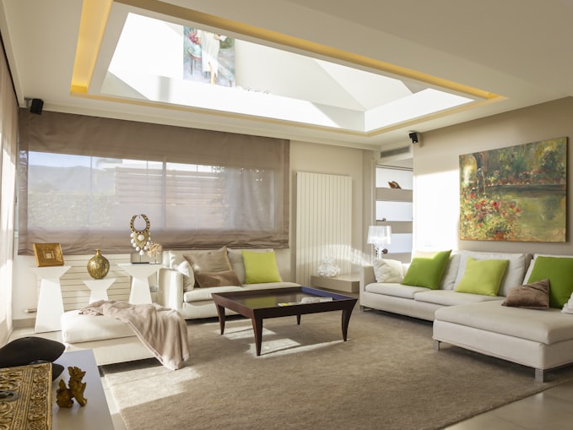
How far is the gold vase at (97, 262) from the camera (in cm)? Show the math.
Edges: (98, 249), (98, 279)
Actual size ≈ 36.3 cm
Size in the image = 279 - 249 = 30 px
Focal length ≈ 470 px
Distance from the camera = focal length × actual size / size in the image = 470 × 36.3 / 30 = 568.7 cm
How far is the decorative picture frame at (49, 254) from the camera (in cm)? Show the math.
Edges: (34, 254), (63, 254)
Actual size ≈ 33.5 cm
Size in the image = 63 - 34 = 29 px
Distance from the camera = focal length × actual size / size in the image = 470 × 33.5 / 29 = 542.9 cm
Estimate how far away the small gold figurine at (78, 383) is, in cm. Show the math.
Edges: (78, 367), (79, 405)
Actual size ≈ 14.7 cm
Size in the image = √((79 - 78)² + (405 - 367)²) = 38 px
Distance from the camera = focal length × actual size / size in the image = 470 × 14.7 / 38 = 181.8 cm
